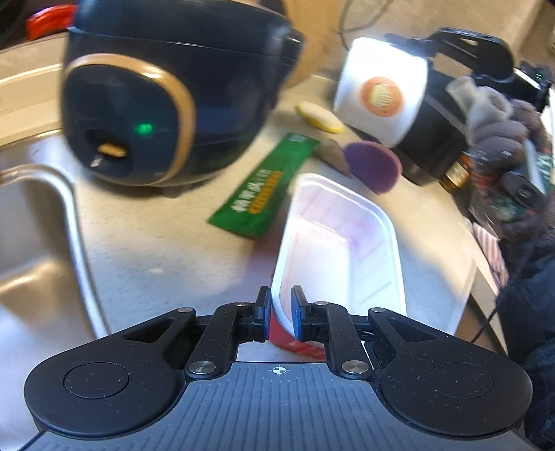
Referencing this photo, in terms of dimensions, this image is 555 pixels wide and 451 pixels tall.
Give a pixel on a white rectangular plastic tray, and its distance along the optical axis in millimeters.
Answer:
[346,250], 256 millimeters

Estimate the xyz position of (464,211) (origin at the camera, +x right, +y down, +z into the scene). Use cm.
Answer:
(52.1, -4.3, 58.7)

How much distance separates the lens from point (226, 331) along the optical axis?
3.07 inches

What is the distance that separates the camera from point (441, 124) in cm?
42.3

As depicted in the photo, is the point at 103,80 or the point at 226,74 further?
the point at 226,74

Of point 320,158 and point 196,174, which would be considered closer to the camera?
point 196,174

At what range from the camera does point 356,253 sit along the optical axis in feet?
0.83

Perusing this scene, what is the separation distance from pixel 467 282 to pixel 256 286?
0.40m

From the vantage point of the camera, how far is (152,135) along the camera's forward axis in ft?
0.49

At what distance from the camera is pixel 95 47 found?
0.10 m

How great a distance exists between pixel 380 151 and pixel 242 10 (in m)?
0.32

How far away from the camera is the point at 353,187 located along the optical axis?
1.315ft

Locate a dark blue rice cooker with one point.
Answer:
(167,93)

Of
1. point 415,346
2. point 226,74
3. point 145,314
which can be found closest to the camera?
point 415,346

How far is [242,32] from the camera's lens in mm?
129

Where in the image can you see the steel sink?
(38, 243)

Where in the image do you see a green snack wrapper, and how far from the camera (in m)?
(265, 187), 0.288 m

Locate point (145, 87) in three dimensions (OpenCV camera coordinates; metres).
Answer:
(-0.078, -0.082, 0.123)

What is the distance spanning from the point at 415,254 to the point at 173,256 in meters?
0.33

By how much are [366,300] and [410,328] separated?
0.435 ft

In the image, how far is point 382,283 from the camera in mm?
200

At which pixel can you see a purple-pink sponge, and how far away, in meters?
(372, 167), 0.399 meters
